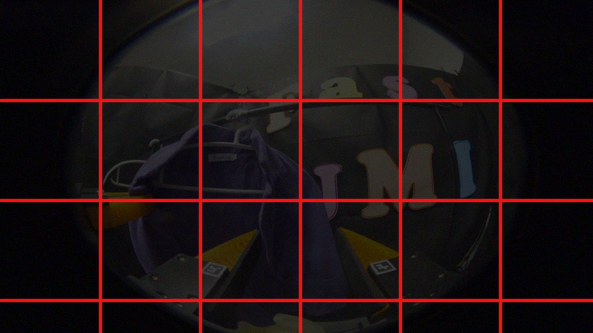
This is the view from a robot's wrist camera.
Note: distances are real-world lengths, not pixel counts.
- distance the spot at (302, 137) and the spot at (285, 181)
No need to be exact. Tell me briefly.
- About 46 cm apart.
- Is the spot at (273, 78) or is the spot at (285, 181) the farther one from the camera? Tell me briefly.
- The spot at (273, 78) is farther.
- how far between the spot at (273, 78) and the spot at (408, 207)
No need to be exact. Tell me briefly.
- Just about 149 cm.
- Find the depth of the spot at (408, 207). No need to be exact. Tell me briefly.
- Approximately 44 cm.
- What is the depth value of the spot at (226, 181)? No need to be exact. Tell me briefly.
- Somewhere near 26 cm.
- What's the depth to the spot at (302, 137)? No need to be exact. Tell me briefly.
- The camera is 69 cm from the spot at (302, 137).
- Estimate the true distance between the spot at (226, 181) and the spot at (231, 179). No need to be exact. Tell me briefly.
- It comes to 1 cm.
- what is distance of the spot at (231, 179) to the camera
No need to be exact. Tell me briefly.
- The camera is 26 cm from the spot at (231, 179).
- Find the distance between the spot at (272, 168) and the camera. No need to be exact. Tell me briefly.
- Around 25 cm.
